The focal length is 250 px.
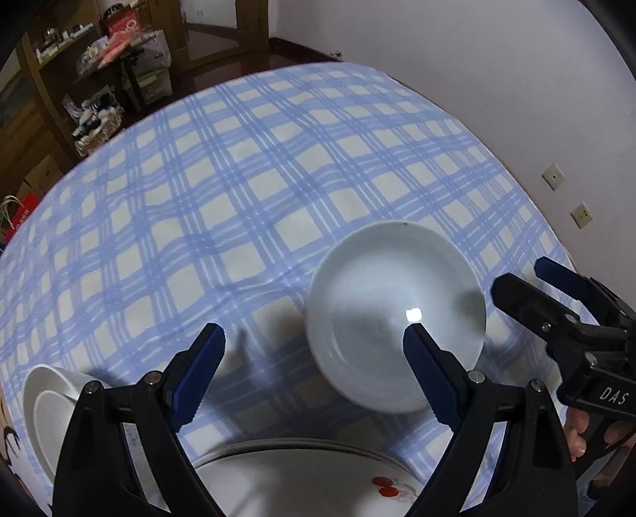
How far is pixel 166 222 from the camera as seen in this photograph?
0.623 feet

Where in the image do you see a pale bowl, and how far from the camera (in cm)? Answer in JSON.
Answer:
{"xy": [394, 314], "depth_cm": 16.1}

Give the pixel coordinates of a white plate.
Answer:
[301,477]

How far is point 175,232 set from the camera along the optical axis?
185mm

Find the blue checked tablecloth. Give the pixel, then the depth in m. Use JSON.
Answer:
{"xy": [238, 191], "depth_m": 0.206}

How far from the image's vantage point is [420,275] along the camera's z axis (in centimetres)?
15.8

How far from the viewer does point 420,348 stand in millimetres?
90

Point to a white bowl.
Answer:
(51,414)

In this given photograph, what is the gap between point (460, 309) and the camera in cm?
14.1

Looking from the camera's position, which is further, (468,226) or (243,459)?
(468,226)

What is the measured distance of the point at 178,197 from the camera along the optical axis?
204mm

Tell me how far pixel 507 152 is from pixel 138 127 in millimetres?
1185

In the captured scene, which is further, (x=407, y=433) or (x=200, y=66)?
(x=200, y=66)

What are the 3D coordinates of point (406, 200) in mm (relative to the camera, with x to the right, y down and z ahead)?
(85, -54, 211)

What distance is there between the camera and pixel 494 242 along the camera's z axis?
20.5 cm

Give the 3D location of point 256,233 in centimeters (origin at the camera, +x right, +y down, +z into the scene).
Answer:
(-4.6, -2.0, 19.0)

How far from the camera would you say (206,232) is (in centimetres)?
19.0

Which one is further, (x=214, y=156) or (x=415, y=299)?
(x=214, y=156)

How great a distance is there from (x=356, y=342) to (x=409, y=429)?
8.4cm

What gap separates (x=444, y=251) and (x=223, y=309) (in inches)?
5.99

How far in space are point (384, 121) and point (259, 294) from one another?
252 millimetres
